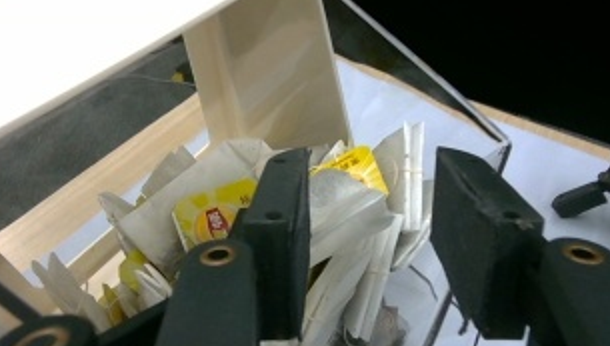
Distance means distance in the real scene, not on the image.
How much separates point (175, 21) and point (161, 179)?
67mm

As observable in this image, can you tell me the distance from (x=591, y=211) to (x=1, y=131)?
1.397 feet

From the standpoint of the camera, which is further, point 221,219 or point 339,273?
point 221,219

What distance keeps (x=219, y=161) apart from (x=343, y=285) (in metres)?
0.066

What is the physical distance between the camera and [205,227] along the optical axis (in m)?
0.149

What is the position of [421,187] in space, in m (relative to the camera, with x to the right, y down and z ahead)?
(0.040, 0.005, 0.146)

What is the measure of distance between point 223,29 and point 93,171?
0.321 metres

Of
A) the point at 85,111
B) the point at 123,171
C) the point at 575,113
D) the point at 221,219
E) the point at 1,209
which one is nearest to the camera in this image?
the point at 221,219

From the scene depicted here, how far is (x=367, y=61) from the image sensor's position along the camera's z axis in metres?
0.164

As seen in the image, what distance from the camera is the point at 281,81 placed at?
0.648ft

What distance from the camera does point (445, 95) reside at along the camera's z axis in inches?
5.90

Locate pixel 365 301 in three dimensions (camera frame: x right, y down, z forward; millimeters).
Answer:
(19, 40, 137)

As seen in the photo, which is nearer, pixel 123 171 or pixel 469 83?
pixel 123 171

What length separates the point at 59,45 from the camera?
109 mm

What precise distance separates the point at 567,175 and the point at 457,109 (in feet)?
1.035

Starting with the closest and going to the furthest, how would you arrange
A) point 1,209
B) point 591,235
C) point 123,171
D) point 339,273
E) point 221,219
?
point 339,273 → point 221,219 → point 591,235 → point 123,171 → point 1,209

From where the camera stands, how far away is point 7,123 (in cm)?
8.9

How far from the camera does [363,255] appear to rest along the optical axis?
0.436ft

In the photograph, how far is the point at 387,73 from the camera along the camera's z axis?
16.1cm

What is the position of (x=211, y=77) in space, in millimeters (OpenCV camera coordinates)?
(-46, -48, 216)

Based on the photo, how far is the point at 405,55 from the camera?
152 mm

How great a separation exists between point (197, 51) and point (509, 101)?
1071 mm

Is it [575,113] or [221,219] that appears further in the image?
[575,113]
